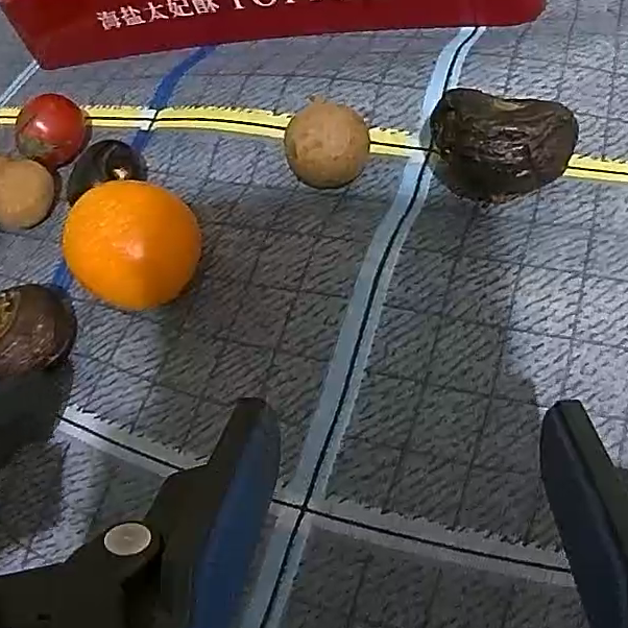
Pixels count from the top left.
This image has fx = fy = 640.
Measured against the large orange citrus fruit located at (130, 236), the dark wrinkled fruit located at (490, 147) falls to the right in the image.
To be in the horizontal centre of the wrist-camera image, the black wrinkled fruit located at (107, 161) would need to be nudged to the right.
